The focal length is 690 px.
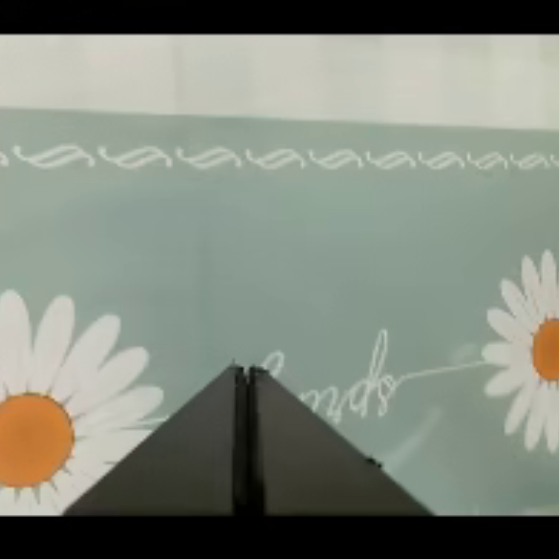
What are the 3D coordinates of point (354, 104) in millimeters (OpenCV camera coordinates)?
(38, -89, 351)

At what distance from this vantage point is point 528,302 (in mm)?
414

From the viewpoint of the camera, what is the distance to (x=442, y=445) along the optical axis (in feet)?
1.256

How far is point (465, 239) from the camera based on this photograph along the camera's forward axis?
0.389m

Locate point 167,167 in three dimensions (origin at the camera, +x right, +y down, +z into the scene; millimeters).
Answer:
(-49, -49, 303)

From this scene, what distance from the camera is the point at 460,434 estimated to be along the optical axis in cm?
38.9

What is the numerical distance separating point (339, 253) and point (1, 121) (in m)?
0.168

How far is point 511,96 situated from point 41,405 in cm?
30.8

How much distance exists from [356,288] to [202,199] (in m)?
0.095

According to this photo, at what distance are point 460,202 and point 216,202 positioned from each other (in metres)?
0.148

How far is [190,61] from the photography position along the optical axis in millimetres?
307

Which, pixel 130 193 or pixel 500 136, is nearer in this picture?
pixel 130 193

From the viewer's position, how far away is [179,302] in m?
0.306

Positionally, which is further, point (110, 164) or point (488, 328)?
point (488, 328)

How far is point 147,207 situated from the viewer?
0.980 feet

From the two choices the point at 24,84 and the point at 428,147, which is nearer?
the point at 24,84

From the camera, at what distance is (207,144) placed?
0.312 metres

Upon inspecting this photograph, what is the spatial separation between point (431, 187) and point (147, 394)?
0.189m

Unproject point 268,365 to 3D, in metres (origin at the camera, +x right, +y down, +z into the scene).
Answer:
(-0.005, 0.041, 0.328)

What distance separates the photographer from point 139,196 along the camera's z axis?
0.297 meters
